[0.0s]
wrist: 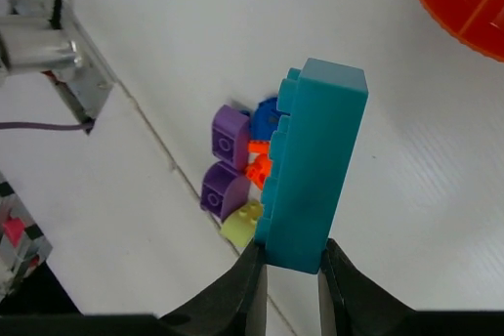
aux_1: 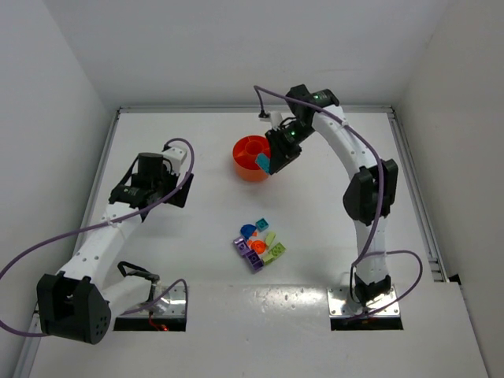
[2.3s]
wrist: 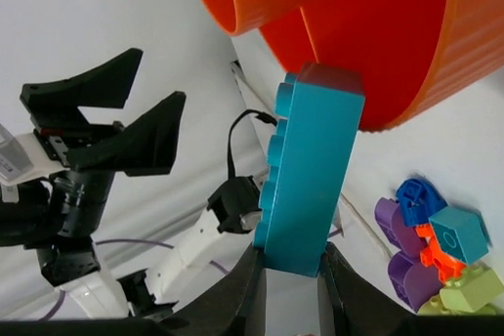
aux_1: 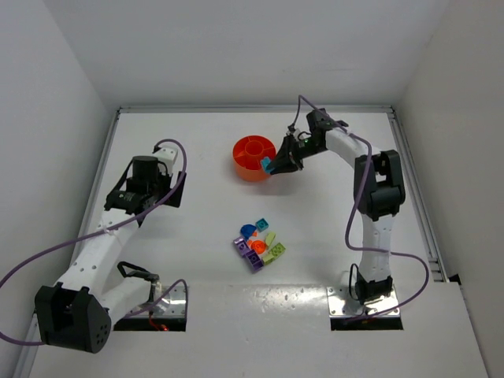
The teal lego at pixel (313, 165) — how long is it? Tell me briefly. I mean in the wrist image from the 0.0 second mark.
Probably 70 mm.
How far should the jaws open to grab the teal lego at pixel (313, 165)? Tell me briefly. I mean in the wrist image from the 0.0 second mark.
About 24 mm across.
